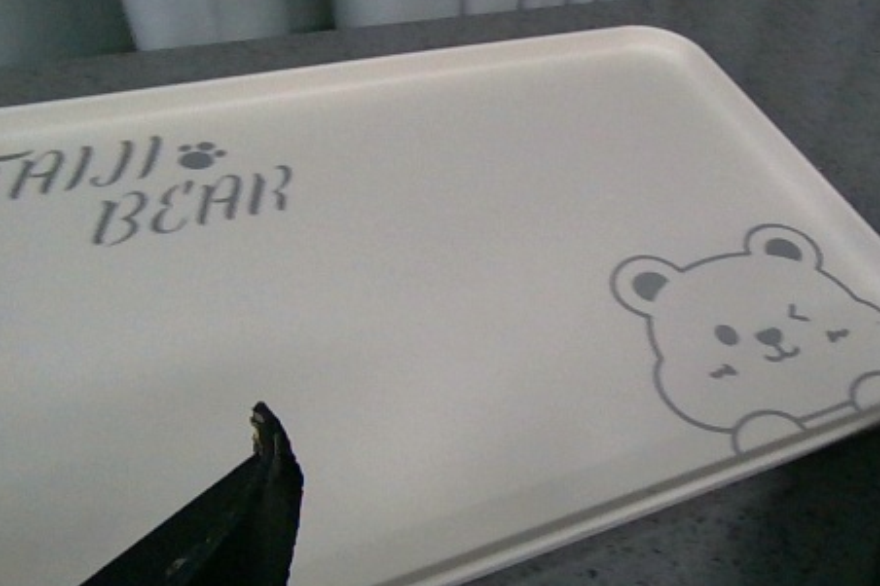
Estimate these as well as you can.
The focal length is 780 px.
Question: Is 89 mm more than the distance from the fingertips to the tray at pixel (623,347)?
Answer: no

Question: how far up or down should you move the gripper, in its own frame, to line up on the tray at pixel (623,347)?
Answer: 96 mm down

